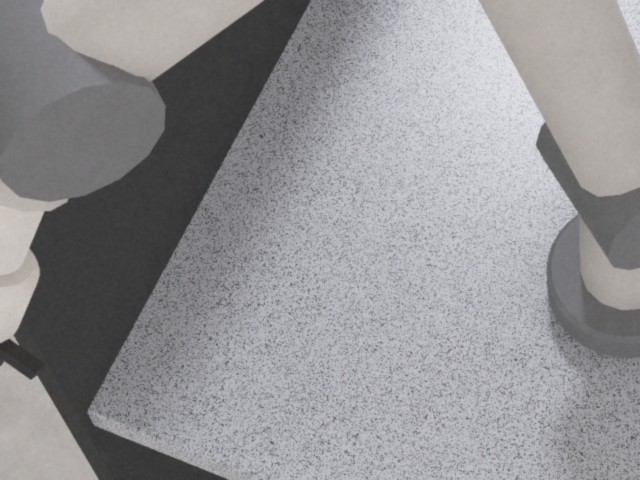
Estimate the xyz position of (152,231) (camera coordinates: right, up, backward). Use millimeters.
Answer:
(-136, 7, -1624)

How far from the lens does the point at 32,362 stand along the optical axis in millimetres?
1204

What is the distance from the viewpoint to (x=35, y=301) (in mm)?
1463

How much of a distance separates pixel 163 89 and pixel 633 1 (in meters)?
0.45

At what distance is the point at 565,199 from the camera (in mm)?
1660

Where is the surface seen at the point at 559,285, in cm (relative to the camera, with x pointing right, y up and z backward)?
(18.9, -3.6, -158.4)

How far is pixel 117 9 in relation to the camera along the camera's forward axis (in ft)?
3.48

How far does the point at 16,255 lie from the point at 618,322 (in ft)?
1.87

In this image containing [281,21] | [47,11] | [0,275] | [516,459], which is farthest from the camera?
[281,21]

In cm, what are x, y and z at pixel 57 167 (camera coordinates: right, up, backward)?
(-14.5, 4.0, -110.7)

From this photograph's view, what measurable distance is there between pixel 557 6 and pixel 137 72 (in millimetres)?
250

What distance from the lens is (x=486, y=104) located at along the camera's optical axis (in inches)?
67.45

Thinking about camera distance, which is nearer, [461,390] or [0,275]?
[0,275]

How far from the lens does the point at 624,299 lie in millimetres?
1551

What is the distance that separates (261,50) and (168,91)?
175 mm

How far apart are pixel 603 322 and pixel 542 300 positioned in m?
0.07

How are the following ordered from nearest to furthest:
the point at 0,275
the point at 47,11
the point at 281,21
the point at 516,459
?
the point at 47,11, the point at 0,275, the point at 516,459, the point at 281,21

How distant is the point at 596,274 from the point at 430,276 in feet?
0.52

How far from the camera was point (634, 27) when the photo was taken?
5.682ft

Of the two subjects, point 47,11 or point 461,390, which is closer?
point 47,11

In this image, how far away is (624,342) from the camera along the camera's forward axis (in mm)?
1558

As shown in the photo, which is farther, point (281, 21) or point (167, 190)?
point (281, 21)

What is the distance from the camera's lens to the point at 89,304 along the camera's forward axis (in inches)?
61.23
